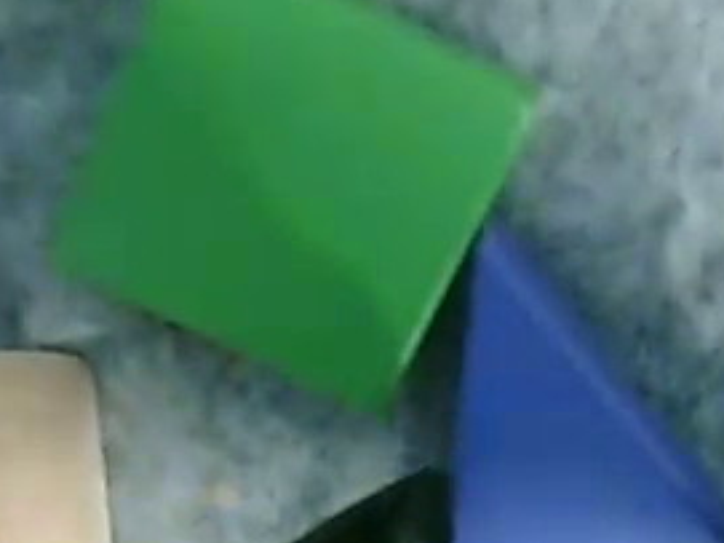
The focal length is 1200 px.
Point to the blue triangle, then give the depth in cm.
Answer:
(546, 485), 11.3 cm

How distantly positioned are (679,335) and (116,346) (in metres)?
0.059

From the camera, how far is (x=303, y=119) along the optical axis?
0.365ft

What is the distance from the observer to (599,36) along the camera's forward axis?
113 millimetres

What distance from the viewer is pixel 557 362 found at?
0.109 metres

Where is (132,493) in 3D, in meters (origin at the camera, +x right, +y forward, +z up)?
(-0.025, 0.138, -0.025)

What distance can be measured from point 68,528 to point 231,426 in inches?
0.75

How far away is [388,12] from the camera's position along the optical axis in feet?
0.381

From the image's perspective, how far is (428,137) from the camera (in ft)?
0.360

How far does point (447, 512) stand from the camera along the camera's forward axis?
11.6cm

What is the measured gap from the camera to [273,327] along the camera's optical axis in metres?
0.118

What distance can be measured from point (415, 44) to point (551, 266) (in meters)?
0.027

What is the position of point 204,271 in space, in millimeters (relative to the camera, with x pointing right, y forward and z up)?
(-15, 117, 0)

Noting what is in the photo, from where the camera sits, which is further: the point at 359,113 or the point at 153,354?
the point at 153,354

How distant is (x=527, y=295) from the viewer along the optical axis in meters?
0.110

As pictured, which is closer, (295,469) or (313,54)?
(313,54)
